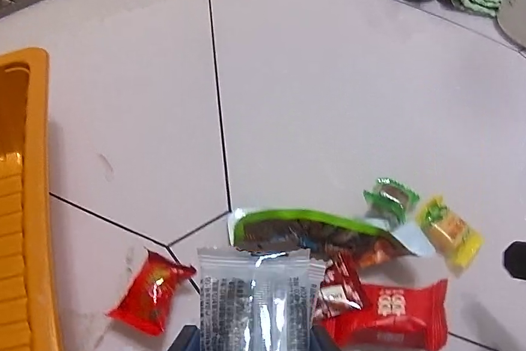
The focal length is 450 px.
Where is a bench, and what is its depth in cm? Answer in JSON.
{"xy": [388, 99], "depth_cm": 34.5}
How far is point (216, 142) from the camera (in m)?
0.303
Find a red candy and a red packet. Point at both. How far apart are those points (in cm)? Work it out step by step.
Red candy: at (151, 291), depth ~ 21.7 cm
Red packet: at (388, 315), depth ~ 21.2 cm
Gap in the image plane ~ 11.8 cm
Depth gap = 21.7 - 21.2 = 0.5 cm
Straight-line distance = sqrt(gap in the image plane**2 + depth gap**2) = sqrt(11.8**2 + 0.5**2) = 11.8 cm
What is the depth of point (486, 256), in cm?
27.1
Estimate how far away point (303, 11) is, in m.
0.408
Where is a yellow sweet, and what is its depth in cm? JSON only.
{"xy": [451, 234], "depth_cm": 26.2}
